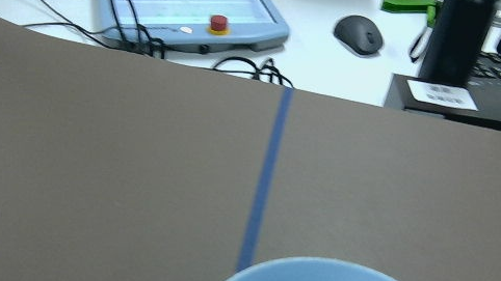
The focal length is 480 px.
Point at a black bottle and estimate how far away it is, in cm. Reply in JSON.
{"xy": [468, 10], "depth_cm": 57.6}
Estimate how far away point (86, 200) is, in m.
0.40
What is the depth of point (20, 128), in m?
0.45
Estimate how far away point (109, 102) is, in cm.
49.8
